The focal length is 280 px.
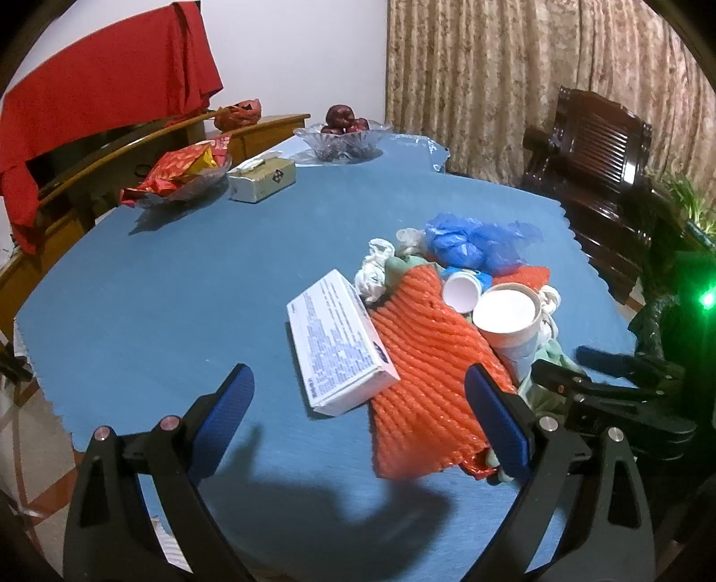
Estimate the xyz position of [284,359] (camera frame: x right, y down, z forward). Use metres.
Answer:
(-0.065, 0.056, 0.225)

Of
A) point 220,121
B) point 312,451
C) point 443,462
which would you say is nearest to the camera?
point 443,462

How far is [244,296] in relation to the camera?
0.938 feet

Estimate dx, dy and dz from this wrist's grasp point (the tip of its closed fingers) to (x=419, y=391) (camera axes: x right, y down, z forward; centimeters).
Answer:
(3.8, 2.8, 3.5)

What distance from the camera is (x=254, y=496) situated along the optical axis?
0.452ft

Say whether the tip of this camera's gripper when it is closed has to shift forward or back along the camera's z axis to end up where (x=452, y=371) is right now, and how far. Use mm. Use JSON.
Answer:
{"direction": "forward", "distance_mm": 26}

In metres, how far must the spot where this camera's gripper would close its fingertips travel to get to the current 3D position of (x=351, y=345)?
0.048

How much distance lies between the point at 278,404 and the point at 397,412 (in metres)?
0.092

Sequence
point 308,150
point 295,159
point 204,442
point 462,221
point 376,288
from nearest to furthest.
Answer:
point 204,442
point 376,288
point 462,221
point 295,159
point 308,150

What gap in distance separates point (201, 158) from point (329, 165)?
30.8 centimetres

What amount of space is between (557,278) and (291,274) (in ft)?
1.108

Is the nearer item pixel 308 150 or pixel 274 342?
pixel 274 342

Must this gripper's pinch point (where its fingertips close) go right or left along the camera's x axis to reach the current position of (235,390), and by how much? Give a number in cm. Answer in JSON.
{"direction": "left", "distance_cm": 4.8}

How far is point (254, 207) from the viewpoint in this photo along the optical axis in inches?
18.16

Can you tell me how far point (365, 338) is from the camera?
0.176m

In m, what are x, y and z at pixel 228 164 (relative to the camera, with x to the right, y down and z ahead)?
(-0.300, -0.295, 0.523)

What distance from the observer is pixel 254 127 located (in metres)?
1.113

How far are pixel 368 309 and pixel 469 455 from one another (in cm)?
14.9

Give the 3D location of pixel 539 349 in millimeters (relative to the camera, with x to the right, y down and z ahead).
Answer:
(136, 42, 176)

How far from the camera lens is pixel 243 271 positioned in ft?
1.046

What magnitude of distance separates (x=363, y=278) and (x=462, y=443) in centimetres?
16.2

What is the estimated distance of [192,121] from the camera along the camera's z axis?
0.849 m

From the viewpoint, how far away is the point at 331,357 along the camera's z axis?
181mm

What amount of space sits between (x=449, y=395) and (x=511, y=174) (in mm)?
2254

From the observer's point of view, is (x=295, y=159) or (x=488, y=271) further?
(x=295, y=159)

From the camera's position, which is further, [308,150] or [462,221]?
[308,150]

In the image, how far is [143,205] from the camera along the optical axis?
0.413 m
